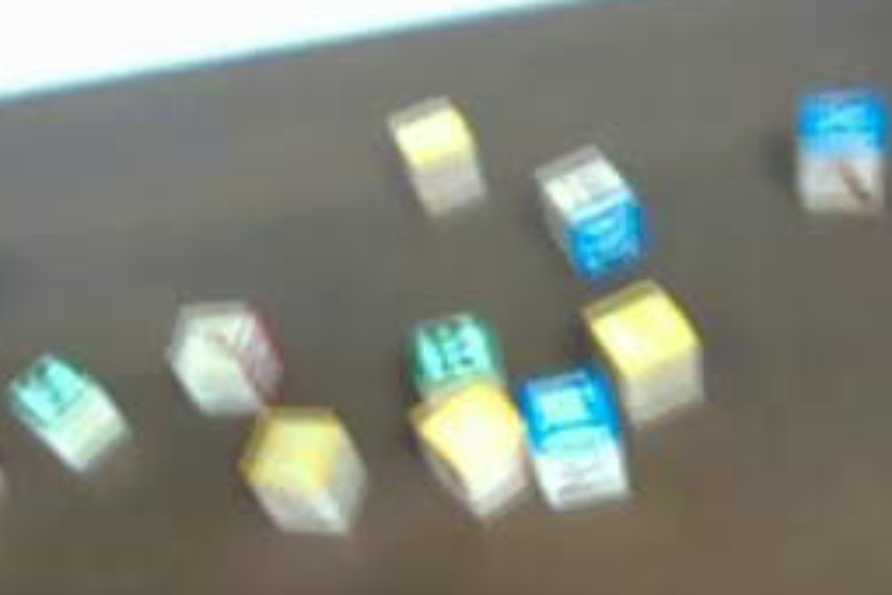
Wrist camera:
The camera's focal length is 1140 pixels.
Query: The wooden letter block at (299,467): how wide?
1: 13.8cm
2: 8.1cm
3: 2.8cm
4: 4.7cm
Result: 4
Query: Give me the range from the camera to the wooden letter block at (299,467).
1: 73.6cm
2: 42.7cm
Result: 2
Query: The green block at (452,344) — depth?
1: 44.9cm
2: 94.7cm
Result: 1
